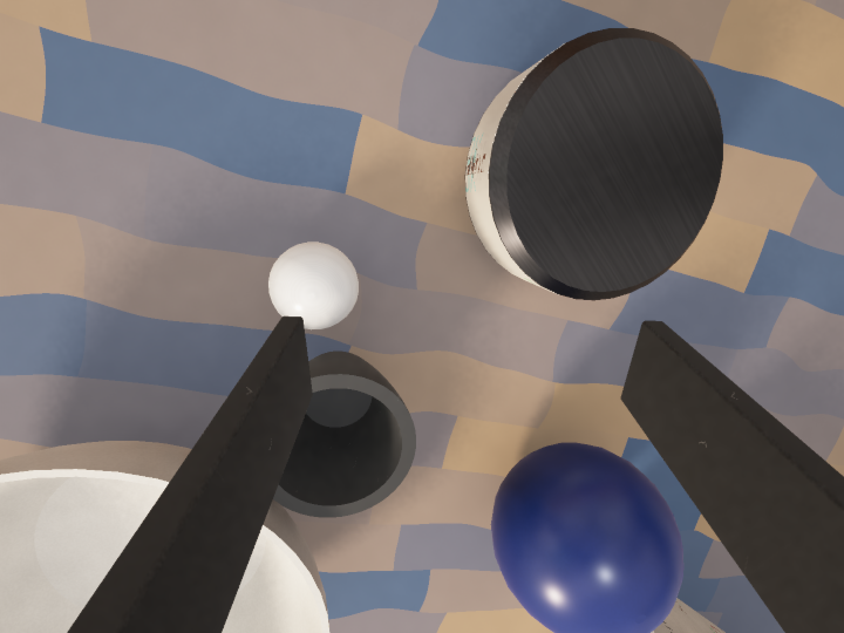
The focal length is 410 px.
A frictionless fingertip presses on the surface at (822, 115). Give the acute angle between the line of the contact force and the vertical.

about 0 deg

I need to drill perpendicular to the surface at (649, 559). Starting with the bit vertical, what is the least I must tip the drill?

about 34 deg

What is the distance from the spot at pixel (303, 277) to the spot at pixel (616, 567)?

about 13.8 centimeters

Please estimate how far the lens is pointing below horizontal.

about 71 deg

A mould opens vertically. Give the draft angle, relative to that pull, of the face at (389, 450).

about 8 deg

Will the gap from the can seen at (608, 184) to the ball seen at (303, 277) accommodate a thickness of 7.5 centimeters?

nope

